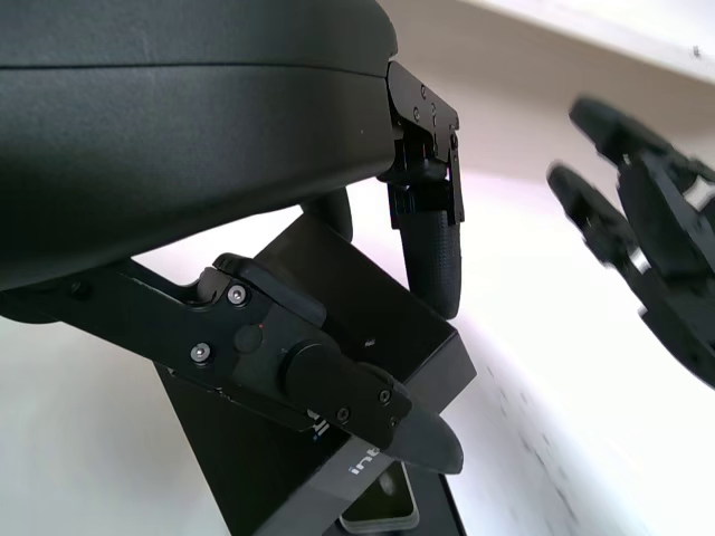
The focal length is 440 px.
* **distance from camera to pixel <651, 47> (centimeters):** 21.5
